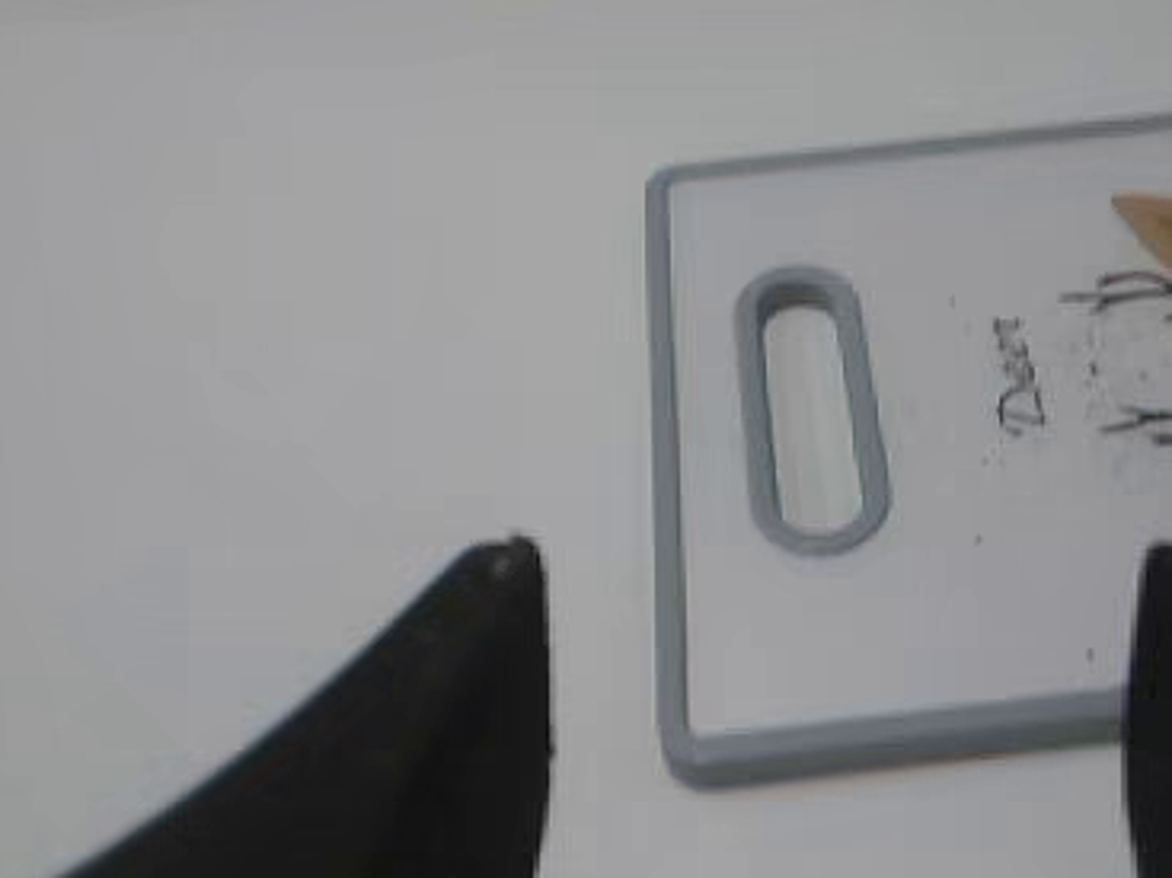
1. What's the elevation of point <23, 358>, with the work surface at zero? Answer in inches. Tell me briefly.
It's 0.0 in up.
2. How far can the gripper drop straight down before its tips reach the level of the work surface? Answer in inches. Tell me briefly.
I'd estimate 10.4 in.
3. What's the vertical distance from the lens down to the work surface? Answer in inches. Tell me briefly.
The camera is at 14.5 in.
